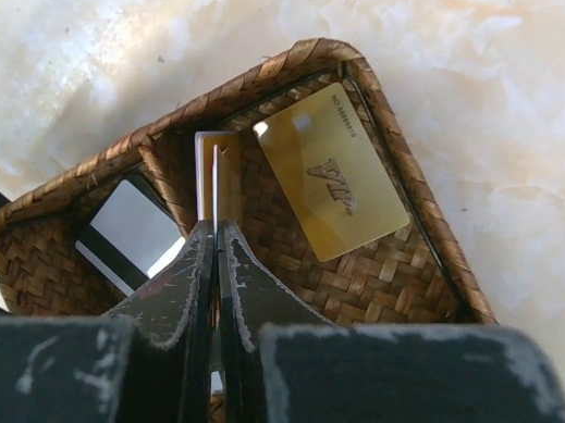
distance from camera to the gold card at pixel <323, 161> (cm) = 25.8
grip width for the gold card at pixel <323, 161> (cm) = 5.3
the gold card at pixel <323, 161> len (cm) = 8.5
